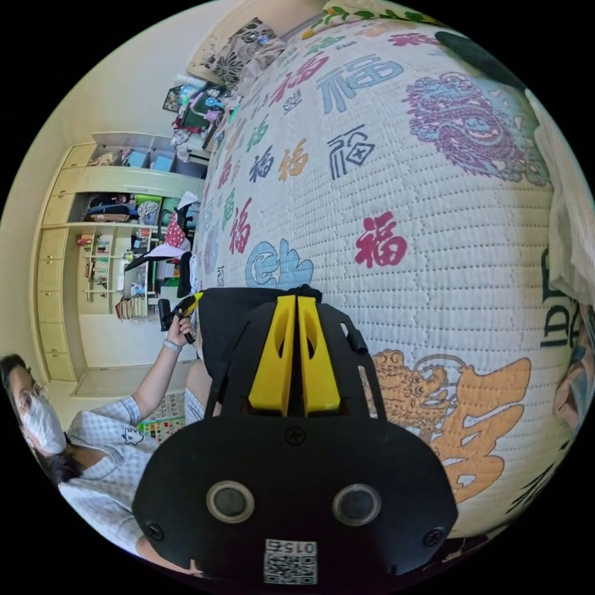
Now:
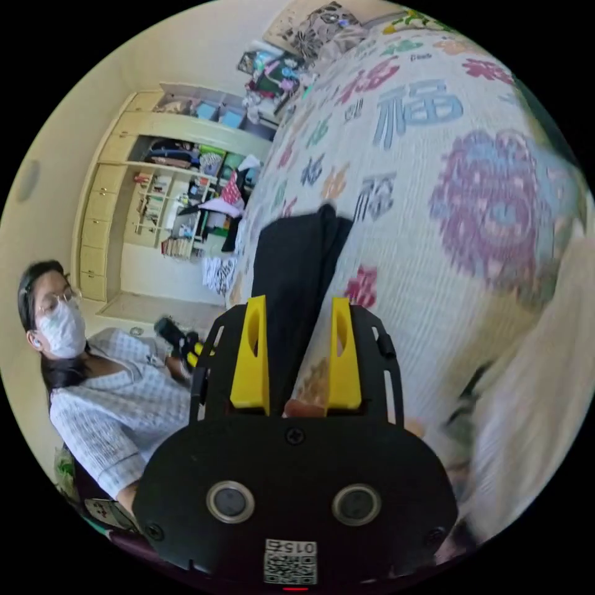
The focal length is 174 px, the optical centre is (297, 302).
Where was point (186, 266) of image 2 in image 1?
[146, 326]
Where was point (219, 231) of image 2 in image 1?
[171, 281]
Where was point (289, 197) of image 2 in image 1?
[241, 202]
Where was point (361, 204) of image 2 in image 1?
[335, 162]
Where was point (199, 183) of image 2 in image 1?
[141, 235]
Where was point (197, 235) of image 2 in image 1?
[149, 291]
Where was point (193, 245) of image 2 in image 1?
[147, 302]
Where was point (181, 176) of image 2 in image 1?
[122, 232]
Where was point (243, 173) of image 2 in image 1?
[183, 211]
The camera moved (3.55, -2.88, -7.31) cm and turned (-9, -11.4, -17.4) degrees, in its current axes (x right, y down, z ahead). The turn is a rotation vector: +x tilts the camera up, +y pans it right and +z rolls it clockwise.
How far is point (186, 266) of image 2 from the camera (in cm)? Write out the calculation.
In image 1: (146, 326)
Lens distortion: too large to triangulate
Depth ~ 233.8 cm
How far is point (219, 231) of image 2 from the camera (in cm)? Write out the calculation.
In image 1: (171, 281)
Lens distortion: too large to triangulate
Depth ~ 217.1 cm
